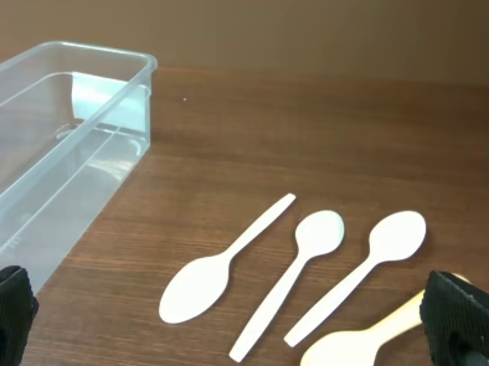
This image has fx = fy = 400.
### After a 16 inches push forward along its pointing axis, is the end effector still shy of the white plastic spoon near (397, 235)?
No

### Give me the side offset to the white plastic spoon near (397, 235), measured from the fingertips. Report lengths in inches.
5.6 right

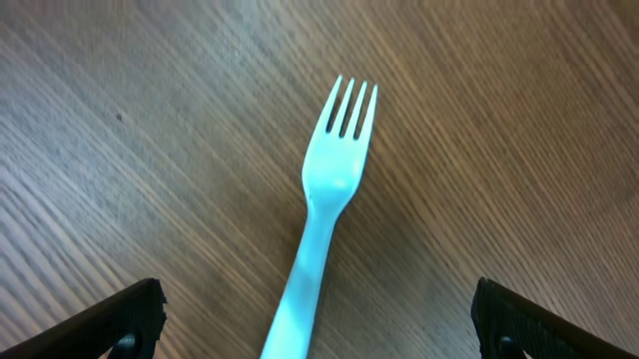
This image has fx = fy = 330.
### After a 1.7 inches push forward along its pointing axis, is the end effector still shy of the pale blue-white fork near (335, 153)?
Yes

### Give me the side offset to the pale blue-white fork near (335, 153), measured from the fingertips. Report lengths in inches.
0.3 right

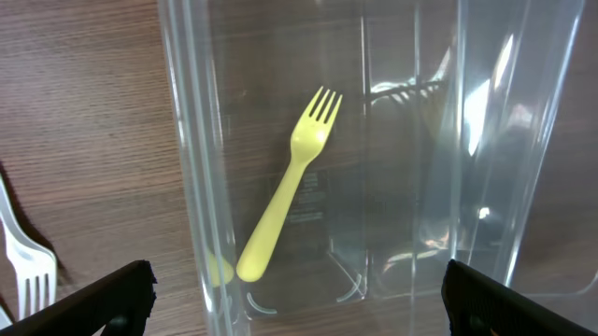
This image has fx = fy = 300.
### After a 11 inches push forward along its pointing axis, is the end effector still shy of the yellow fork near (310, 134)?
No

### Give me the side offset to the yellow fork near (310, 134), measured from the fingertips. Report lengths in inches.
0.4 right

